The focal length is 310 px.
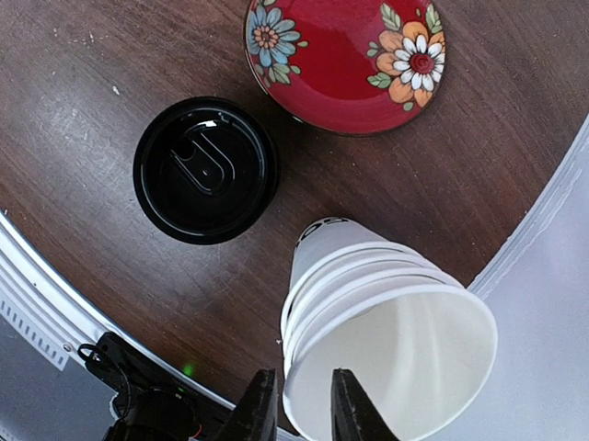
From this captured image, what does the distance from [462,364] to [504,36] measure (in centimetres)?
29.4

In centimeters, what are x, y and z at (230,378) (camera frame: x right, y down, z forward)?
(-7.0, 16.3, 28.4)

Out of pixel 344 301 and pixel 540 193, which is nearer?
pixel 344 301

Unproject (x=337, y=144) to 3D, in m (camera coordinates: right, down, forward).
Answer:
(0.030, -0.058, 0.239)

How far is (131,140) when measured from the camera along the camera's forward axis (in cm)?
22.5

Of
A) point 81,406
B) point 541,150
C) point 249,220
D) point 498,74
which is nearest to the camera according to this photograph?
point 249,220

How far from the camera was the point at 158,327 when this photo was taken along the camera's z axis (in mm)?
265

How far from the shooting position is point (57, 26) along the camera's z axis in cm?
19.0

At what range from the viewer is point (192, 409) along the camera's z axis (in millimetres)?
272

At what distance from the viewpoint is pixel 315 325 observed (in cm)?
9.5

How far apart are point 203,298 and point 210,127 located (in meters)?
0.151

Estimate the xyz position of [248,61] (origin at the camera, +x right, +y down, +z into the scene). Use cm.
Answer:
(-3.6, -11.2, 20.1)

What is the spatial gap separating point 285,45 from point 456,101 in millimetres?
153

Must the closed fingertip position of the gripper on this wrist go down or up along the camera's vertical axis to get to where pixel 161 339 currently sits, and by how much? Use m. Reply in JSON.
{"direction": "down", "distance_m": 0.064}

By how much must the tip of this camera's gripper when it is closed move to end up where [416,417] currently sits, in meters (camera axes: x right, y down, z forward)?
(0.052, 0.036, 0.023)

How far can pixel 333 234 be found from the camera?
7.34 inches

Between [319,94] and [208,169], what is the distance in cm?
10.0

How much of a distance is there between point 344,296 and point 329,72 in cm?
18.0

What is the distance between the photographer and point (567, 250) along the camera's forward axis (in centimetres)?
25.7

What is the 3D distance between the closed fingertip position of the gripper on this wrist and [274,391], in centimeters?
1.3

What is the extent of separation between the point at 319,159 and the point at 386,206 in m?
0.068

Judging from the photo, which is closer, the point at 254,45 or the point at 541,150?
the point at 254,45

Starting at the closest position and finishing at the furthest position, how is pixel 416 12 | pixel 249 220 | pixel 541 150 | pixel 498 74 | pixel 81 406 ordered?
1. pixel 249 220
2. pixel 416 12
3. pixel 498 74
4. pixel 541 150
5. pixel 81 406

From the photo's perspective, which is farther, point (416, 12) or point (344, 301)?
point (416, 12)

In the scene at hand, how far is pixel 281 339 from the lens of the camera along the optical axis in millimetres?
276

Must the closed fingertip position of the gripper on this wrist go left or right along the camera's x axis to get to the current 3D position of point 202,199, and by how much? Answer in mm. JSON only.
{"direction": "left", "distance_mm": 64}

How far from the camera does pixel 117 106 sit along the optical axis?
0.710ft
